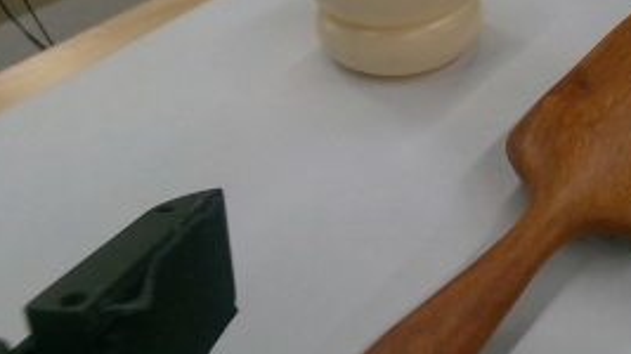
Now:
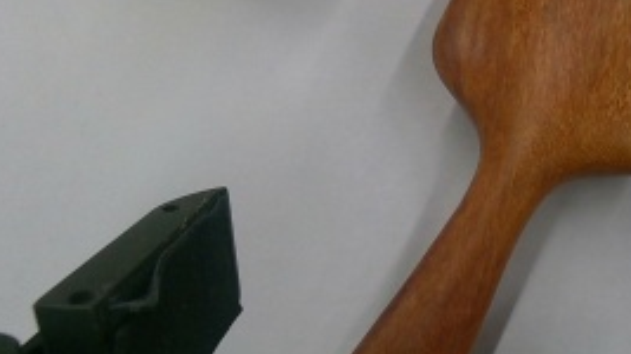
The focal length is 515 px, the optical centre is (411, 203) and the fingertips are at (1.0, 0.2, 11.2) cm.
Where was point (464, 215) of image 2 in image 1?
[509, 237]
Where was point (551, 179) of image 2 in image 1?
[574, 225]
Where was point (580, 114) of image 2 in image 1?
[599, 186]
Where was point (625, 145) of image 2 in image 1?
[627, 211]
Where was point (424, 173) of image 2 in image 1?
[482, 227]
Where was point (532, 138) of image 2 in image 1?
[565, 196]
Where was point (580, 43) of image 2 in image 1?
[606, 146]
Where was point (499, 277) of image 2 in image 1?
[527, 283]
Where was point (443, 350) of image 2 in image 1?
[475, 318]
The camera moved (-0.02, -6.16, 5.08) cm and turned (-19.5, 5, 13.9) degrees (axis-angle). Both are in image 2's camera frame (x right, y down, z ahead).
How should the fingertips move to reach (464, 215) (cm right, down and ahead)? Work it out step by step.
In image 1: (509, 237)
Lens distortion: small
Corrected for the turn = (509, 237) rotated by (19.5, -5, -13.9) degrees = (450, 40)
Shift in y = 40 - 215 = -175 px
Pixels from centre = 40 - 203 = -163 px
Depth = (focal length * move down - pixels from centre * move ahead) / shift = (515 * (-6.16) - (-163) * 5.08) / (-175) = (-3172.4 - (-828.04)) / (-175) = -2344.36 / (-175) = 13.4 cm
Right of the camera = (x - centre x) * depth / focal length = (464 - 411) * 13.4 / 515 = 1.4 cm
Down from the camera = (y - centre y) * depth / focal length = (215 - 203) * 13.4 / 515 = 0.3 cm
Offset = (right, down, depth) - fingertips = (1.4, 0.3, 13.4) - (1.0, 0.2, 11.2) = (0.4, 0.1, 2.2) cm
Between the fingers? no
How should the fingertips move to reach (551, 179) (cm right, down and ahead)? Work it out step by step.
In image 1: (574, 225)
Lens distortion: small
Corrected for the turn = (574, 225) rotated by (19.5, -5, -13.9) degrees = (512, 12)
Shift in y = 12 - 179 = -167 px
Pixels from centre = 12 - 203 = -191 px
Depth = (focal length * move down - pixels from centre * move ahead) / shift = (515 * (-6.16) - (-191) * 5.08) / (-167) = (-3172.4 - (-970.28)) / (-167) = -2202.12 / (-167) = 13.2 cm
Right of the camera = (x - centre x) * depth / focal length = (551 - 411) * 13.2 / 515 = 3.6 cm
Down from the camera = (y - centre y) * depth / focal length = (179 - 203) * 13.2 / 515 = -0.6 cm
Offset = (right, down, depth) - fingertips = (3.6, -0.6, 13.2) - (1.0, 0.2, 11.2) = (2.6, -0.8, 2.0) cm
Between the fingers? no
